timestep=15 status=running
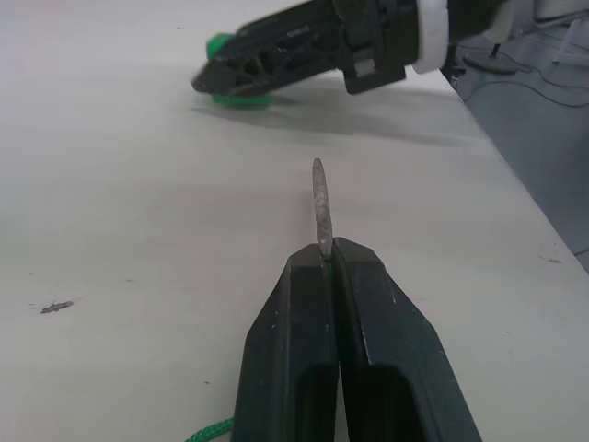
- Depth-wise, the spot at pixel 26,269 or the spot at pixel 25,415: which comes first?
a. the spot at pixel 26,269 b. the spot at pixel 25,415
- b
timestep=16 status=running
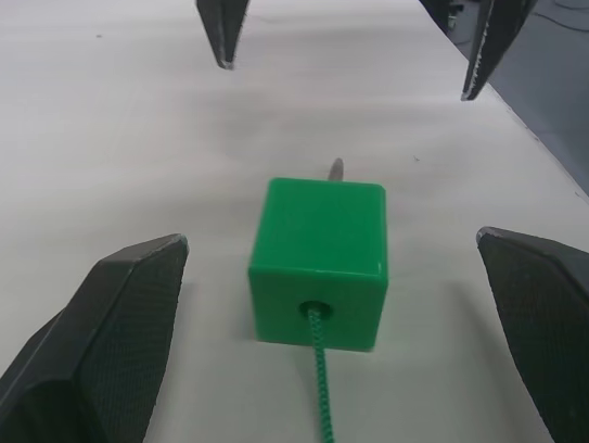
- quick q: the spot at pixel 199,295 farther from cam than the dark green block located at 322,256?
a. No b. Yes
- b
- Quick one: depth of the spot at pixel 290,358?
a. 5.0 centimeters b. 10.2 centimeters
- b
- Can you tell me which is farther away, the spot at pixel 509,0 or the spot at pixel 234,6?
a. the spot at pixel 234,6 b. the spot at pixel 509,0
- a
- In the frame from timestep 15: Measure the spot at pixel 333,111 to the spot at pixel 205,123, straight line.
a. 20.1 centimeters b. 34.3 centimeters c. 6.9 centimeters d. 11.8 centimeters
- c
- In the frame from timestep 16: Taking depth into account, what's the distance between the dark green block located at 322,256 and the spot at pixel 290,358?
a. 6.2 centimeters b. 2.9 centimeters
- b
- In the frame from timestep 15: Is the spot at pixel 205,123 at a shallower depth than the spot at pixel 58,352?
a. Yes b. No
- b
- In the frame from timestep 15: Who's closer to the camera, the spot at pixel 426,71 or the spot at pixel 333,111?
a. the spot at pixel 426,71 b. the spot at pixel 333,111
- a
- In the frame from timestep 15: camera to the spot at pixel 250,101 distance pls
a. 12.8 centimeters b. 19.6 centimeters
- b
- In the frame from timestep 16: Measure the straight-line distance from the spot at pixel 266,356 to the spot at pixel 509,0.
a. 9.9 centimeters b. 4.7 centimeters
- a
